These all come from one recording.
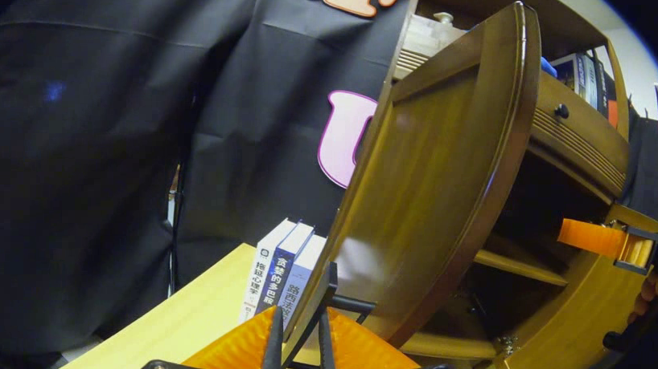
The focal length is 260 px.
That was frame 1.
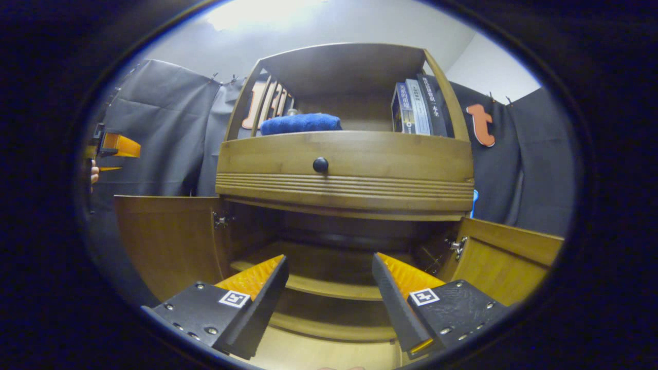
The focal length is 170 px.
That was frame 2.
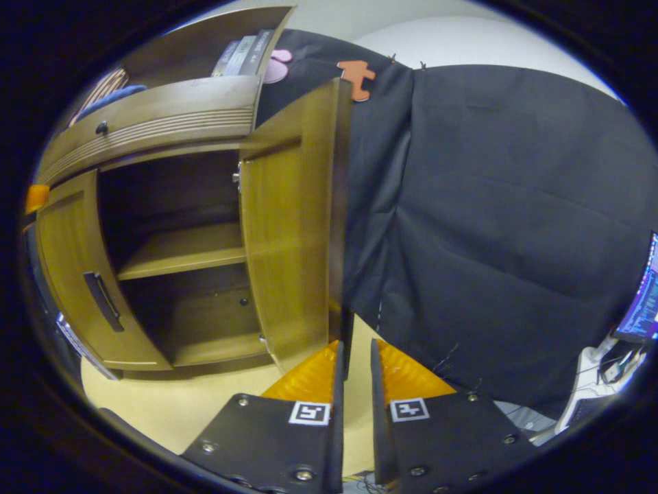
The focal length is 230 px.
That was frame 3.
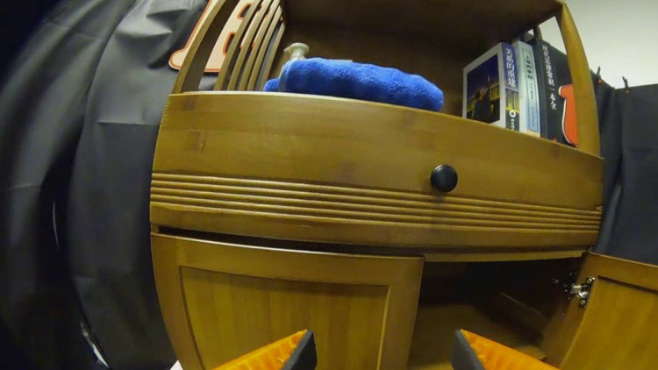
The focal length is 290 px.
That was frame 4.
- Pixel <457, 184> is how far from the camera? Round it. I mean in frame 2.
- The distance between the lens and pixel <457, 184> is 21 cm.
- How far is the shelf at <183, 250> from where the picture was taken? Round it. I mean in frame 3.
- The shelf at <183, 250> appears at a camera distance of 38 cm.
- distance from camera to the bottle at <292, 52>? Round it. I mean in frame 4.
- Looking through the camera, the bottle at <292, 52> is about 47 cm away.
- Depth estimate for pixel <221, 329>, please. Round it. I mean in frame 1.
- The camera depth at pixel <221, 329> is 41 cm.
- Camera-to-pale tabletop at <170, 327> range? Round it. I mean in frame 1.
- The pale tabletop at <170, 327> appears at a camera distance of 35 cm.
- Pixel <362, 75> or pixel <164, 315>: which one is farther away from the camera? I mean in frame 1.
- Comparing pixel <164, 315> and pixel <362, 75>, the more distant object is pixel <362, 75>.
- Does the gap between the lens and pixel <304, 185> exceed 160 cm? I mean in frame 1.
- No
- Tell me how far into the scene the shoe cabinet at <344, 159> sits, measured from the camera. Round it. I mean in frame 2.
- The image puts the shoe cabinet at <344, 159> at a depth of 27 cm.
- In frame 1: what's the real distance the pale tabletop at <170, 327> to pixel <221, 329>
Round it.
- The distance of the pale tabletop at <170, 327> from pixel <221, 329> is about 11 cm.
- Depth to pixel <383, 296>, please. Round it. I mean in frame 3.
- Pixel <383, 296> sits 113 cm from the camera.
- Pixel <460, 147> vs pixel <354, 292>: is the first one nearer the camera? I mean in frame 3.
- Yes
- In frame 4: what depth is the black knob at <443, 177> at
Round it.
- The black knob at <443, 177> lies at roughly 22 cm from the camera.
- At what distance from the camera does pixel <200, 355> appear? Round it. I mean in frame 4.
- The distance from the camera to pixel <200, 355> is 23 cm.
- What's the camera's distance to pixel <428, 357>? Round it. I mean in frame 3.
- Pixel <428, 357> has a depth from the camera of 89 cm.
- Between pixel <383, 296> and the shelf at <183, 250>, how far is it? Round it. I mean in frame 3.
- A string stretched from the shelf at <183, 250> to pixel <383, 296> would measure 100 cm.
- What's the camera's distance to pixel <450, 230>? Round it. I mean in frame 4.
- Pixel <450, 230> is at a depth of 23 cm.
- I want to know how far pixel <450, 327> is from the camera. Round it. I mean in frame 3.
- The estimated depth of pixel <450, 327> from the camera is 76 cm.
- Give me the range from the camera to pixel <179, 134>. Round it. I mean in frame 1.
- Seen from the camera, pixel <179, 134> lies at a depth of 48 cm.
